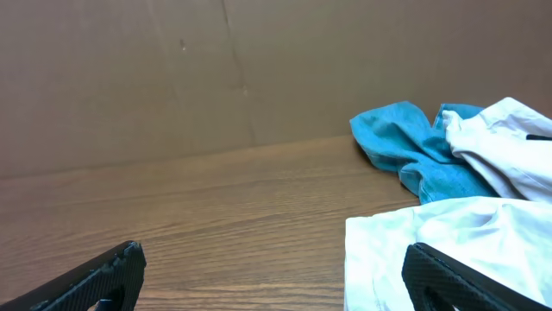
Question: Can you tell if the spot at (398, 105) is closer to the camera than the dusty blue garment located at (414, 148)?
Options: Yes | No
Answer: No

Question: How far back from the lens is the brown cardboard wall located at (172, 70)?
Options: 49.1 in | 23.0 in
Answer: 23.0 in

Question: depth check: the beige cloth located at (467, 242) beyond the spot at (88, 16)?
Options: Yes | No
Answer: No

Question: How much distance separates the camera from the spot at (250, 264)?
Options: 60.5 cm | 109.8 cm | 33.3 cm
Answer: 33.3 cm

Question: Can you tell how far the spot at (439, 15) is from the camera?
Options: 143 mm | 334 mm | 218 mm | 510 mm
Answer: 510 mm

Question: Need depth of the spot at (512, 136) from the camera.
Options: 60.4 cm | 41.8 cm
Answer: 41.8 cm

